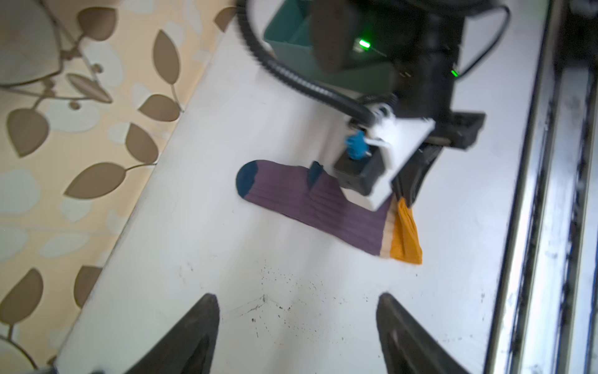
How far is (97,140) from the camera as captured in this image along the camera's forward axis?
0.468 meters

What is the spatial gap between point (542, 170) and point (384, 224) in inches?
7.12

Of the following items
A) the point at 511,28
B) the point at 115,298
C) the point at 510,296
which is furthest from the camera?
the point at 115,298

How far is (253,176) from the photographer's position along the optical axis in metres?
0.401

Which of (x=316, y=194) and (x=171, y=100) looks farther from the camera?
(x=171, y=100)

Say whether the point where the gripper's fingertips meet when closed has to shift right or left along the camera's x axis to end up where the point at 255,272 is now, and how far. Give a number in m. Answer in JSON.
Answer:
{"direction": "left", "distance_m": 0.069}

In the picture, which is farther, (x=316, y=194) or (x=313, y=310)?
(x=316, y=194)

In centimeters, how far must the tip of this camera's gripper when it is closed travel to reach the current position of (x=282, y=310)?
24.2

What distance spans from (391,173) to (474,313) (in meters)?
0.186

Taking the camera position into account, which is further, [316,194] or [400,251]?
[316,194]

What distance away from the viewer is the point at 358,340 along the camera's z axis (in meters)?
0.256

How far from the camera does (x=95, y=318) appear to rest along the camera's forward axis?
1.505ft

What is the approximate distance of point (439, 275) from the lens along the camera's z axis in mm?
245

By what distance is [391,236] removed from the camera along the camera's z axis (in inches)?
10.84

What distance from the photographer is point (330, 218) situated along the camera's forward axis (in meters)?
0.317

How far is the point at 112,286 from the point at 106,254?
3.94 inches

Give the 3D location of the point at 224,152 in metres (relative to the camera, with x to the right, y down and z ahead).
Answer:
(-0.163, -0.071, 0.460)

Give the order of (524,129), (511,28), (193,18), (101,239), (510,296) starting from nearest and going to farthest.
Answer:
(510,296) < (524,129) < (511,28) < (101,239) < (193,18)

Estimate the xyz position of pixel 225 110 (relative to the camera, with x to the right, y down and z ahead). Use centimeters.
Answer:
(-17.8, -17.4, 50.6)

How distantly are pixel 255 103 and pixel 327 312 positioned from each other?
0.407 m

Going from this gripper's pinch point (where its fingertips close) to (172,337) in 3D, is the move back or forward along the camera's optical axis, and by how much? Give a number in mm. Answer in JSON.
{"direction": "back", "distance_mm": 27}

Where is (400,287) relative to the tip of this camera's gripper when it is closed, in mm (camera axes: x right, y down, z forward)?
(126, 65, 162)

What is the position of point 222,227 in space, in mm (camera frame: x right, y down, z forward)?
(-145, 73, 396)

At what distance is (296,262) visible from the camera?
0.318 m

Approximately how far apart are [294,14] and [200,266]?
50.6 centimetres

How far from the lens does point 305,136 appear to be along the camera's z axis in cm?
38.6

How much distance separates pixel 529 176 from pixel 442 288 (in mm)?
158
